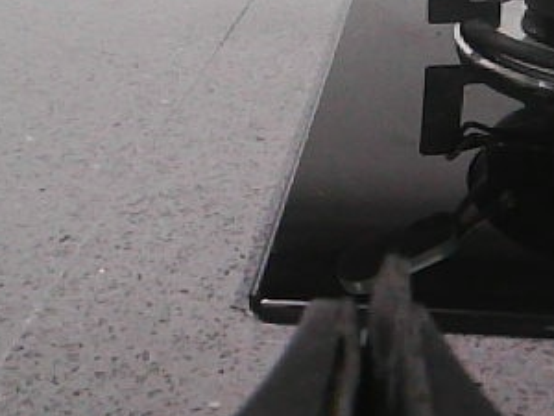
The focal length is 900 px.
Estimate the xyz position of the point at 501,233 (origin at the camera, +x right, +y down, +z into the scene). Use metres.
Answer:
(0.071, 0.008, 0.282)

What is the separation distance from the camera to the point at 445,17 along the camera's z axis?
424mm

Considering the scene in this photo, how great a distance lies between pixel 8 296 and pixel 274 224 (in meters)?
0.081

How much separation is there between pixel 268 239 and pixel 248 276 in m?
0.019

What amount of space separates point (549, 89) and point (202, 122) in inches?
5.83

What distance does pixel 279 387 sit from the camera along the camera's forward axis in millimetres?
96

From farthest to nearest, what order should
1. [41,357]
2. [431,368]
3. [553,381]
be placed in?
1. [41,357]
2. [553,381]
3. [431,368]

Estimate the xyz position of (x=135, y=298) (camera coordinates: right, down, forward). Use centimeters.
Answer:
(-4.0, 2.6, 26.6)

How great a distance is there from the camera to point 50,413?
8.90 inches

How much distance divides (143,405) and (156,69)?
0.790 ft

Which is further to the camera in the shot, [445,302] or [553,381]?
[445,302]

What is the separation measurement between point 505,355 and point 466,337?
1.3 cm

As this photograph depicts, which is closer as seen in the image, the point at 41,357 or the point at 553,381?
the point at 553,381

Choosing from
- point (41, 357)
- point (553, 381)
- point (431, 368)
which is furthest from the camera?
point (41, 357)

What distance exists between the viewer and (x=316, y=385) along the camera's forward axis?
95 mm

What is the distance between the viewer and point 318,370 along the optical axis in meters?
0.099

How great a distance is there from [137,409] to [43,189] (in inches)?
5.06

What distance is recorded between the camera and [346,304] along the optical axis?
0.386ft

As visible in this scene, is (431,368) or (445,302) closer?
(431,368)

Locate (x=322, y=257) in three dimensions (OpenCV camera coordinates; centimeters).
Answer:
(1.4, 1.5, 27.5)

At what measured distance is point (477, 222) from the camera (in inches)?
11.35

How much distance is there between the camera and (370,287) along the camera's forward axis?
0.264 m

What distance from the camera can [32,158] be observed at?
0.354m
